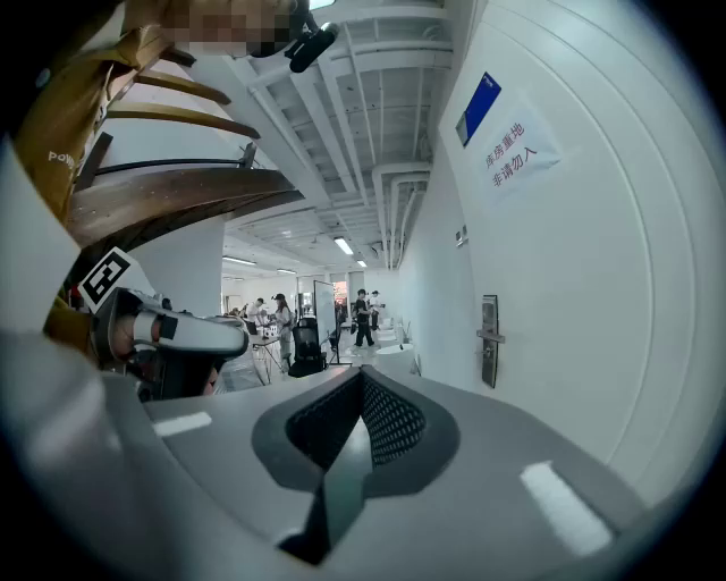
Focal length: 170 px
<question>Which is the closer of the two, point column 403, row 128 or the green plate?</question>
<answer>I can't spot any green plate.</answer>
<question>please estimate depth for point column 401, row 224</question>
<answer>Measured from the camera, point column 401, row 224 is 8.9 ft away.</answer>
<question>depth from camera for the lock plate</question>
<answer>The lock plate sits 1.7 ft from the camera.</answer>
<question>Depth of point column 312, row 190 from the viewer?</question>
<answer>The camera sees point column 312, row 190 at a depth of 5.5 ft.</answer>
